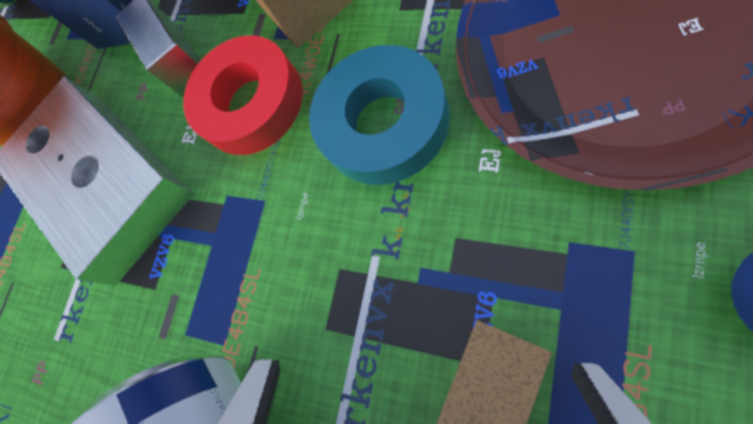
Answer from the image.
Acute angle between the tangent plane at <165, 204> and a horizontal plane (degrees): 90
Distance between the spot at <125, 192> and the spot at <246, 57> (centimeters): 10
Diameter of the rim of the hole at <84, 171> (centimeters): 2
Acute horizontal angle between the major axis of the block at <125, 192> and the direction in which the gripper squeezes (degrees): 41
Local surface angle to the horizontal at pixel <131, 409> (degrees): 31
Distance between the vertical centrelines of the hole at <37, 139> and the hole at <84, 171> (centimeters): 5
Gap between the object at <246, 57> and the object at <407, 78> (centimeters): 2
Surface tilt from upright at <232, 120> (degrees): 90
